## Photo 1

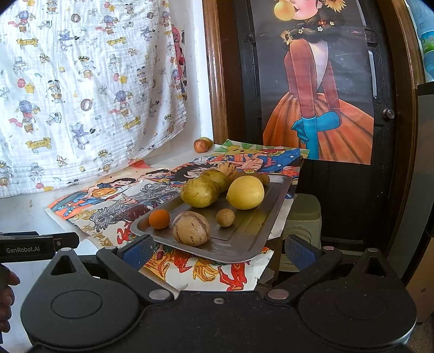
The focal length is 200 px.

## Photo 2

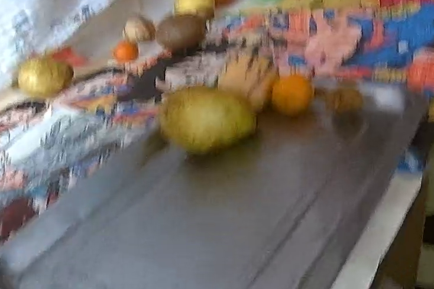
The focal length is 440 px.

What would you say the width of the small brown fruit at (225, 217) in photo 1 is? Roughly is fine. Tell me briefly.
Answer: Around 28 millimetres across.
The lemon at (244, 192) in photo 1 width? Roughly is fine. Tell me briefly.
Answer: Something like 58 millimetres.
